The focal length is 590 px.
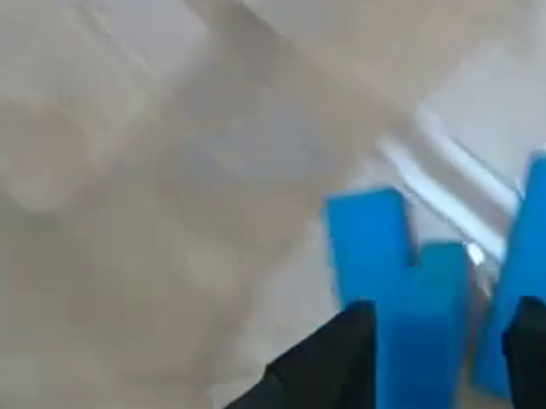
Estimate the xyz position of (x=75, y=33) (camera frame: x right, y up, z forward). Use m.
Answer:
(-0.085, 0.075, 0.285)

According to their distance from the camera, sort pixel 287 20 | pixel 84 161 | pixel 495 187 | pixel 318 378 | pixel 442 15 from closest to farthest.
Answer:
pixel 318 378 → pixel 495 187 → pixel 442 15 → pixel 287 20 → pixel 84 161

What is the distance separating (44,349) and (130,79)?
0.117 metres

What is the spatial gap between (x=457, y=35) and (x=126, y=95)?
0.140m

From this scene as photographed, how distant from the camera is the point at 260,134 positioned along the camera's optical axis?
0.240 meters

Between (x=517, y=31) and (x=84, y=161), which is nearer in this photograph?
(x=517, y=31)

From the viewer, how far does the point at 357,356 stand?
0.078 meters

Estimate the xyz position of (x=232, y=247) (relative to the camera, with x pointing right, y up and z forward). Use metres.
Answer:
(-0.014, -0.017, 0.236)

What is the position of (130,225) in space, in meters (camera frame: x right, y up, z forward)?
(-0.056, -0.009, 0.255)

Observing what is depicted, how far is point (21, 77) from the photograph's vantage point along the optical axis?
0.957ft

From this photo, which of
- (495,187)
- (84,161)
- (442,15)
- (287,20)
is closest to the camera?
(495,187)

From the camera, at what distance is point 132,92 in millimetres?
267

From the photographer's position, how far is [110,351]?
24.8 centimetres

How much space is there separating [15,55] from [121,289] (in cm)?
12.3

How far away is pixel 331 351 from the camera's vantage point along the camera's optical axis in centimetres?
8.0

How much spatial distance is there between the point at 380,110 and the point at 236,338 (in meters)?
0.102

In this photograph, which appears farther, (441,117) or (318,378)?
(441,117)

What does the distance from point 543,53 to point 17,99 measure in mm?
226

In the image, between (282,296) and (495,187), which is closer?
(495,187)

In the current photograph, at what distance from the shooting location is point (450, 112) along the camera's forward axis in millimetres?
212

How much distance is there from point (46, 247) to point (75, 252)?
0.048ft

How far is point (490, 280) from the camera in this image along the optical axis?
0.634 ft

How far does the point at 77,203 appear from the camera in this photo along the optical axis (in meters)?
0.267
